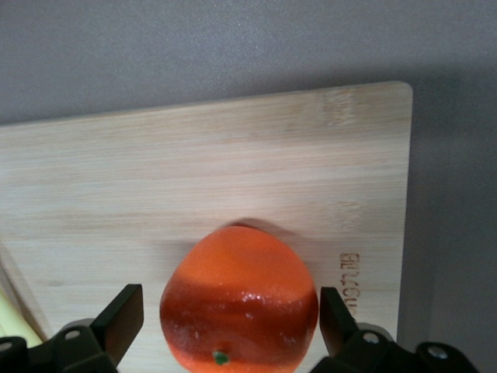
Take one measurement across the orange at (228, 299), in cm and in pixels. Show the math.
Real size ≈ 7.0 cm
Edge pixels: (161, 299), (317, 299)
Size in the image = 317 − 161 = 156 px
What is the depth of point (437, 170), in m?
0.152
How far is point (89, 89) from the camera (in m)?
0.166
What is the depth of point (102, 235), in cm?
18.5
